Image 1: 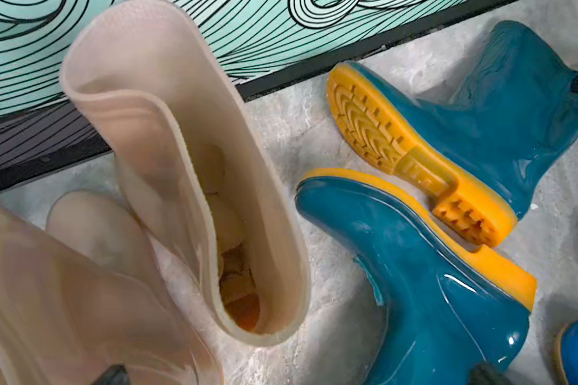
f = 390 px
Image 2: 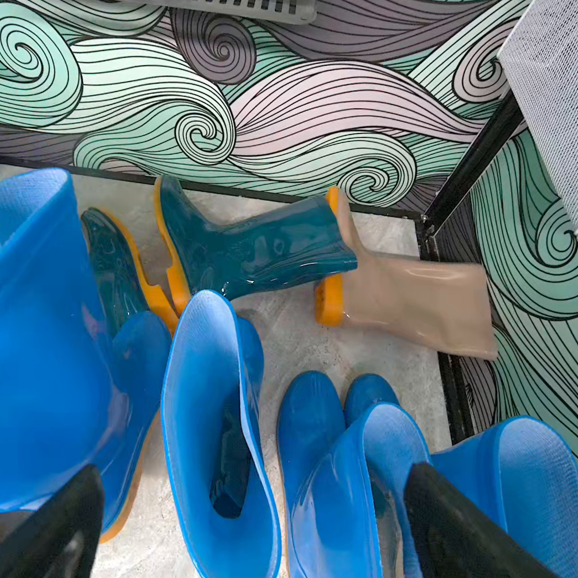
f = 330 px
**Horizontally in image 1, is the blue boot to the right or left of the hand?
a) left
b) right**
b

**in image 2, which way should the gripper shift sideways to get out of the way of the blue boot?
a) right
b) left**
a

